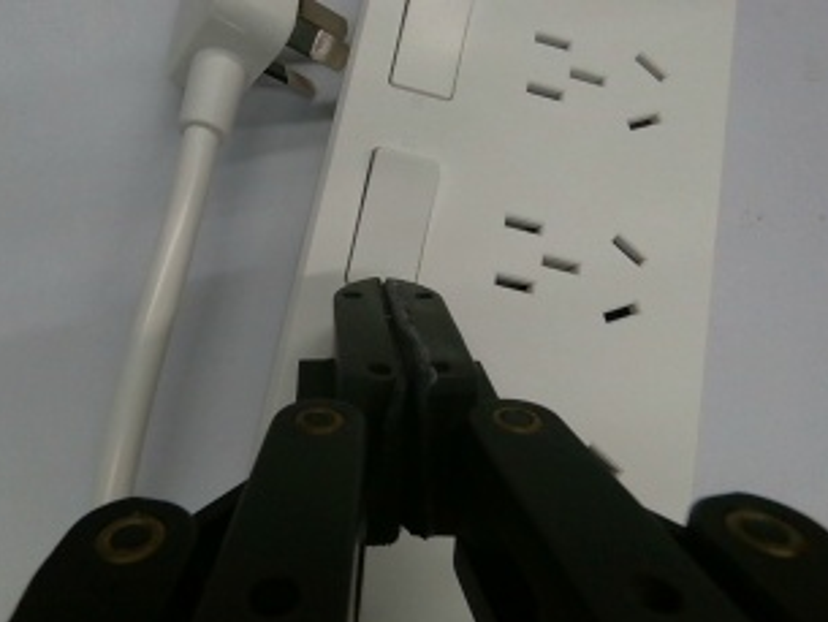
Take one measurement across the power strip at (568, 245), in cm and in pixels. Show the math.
True size ≈ 8.5 cm
Edge pixels: (312, 220), (709, 260)
Size in pixels = √((709 − 312)² + (260 − 220)²) = 399 px
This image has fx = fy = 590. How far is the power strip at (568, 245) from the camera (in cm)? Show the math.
Distance = focal length × true size / size in pixels = 590 × 8.5 / 399 = 12.6 cm
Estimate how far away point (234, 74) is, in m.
0.12
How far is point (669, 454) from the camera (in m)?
0.12
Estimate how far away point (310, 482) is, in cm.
6.3
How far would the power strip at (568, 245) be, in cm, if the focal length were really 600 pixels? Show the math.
Distance = focal length × true size / size in pixels = 600 × 8.5 / 399 = 12.8 cm
